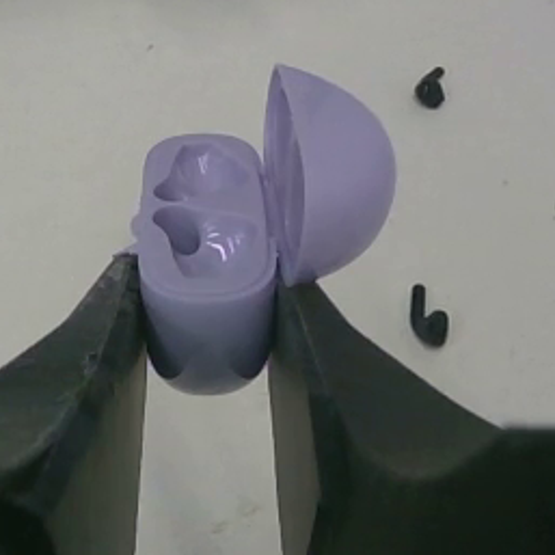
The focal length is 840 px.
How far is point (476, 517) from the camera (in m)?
0.044
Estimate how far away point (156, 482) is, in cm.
31.9
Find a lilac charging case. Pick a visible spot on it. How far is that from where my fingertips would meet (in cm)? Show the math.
Where the fingertips would meet: pixel (211, 276), depth ≈ 14.9 cm
Lilac charging case: pixel (227, 223), depth ≈ 13.0 cm
Forward = object depth - fingertip depth = 13.0 - 14.9 = -1.9 cm
Right of the fingertips ≈ 0.3 cm
Down from the fingertips ≈ -1.0 cm
Total distance = √(forward² + right² + down²) = √((-1.9)² + 0.3² + (-1.0)²) = 2.2 cm
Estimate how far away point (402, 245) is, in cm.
39.8
